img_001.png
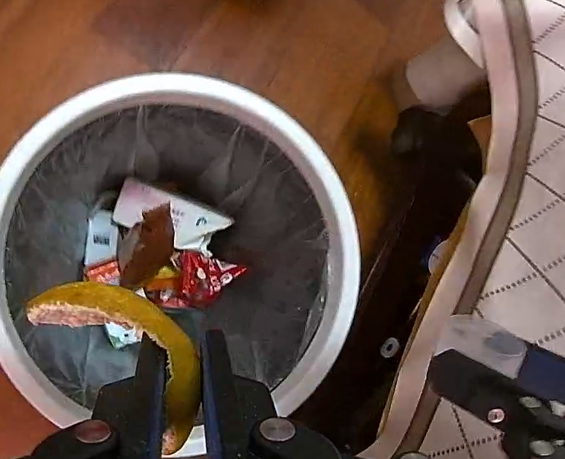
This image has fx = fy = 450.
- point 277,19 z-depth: 58 cm
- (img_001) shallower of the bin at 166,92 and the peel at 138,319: the peel
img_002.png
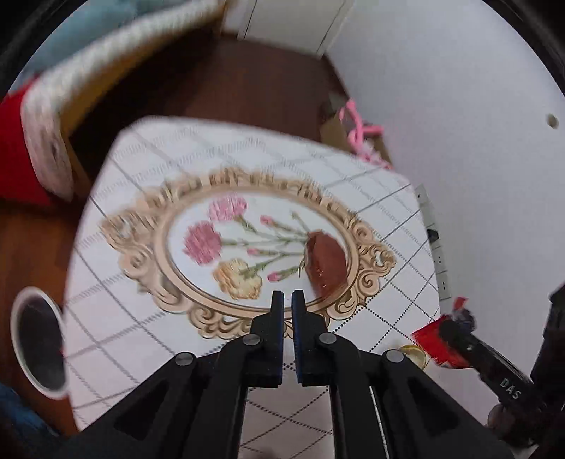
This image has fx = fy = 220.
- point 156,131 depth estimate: 25 cm
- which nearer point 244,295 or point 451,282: point 244,295
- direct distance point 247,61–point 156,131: 148 cm
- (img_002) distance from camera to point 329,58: 157 cm
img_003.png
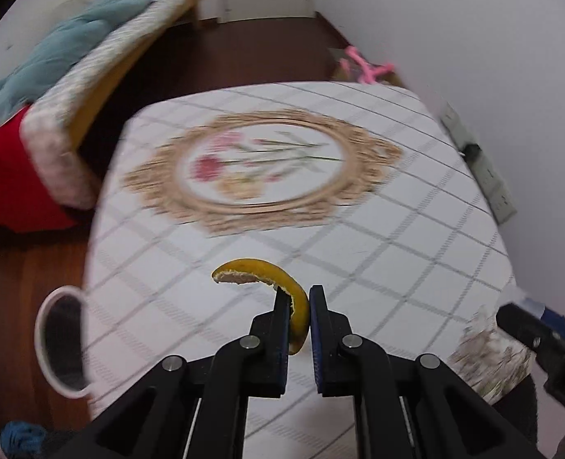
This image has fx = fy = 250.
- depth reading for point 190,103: 38 cm
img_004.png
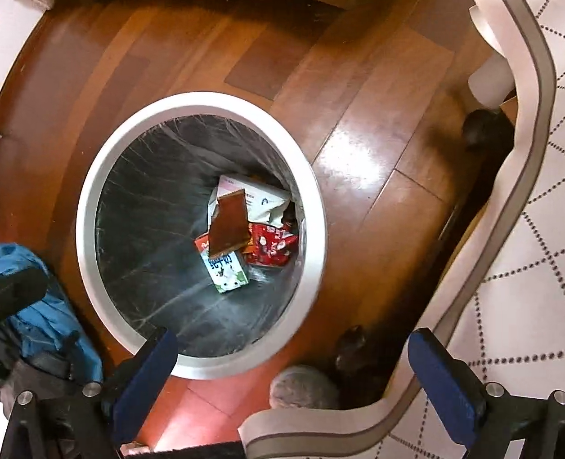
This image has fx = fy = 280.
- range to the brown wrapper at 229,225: 34 cm
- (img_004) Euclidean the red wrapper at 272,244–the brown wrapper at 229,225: 6 cm
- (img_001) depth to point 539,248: 30 cm
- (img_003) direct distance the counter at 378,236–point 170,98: 128 cm
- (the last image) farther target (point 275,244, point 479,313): point 275,244
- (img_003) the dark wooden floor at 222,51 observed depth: 135 cm
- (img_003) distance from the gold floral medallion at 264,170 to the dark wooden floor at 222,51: 158 cm
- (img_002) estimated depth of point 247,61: 118 cm
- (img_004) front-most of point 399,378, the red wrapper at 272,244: point 399,378
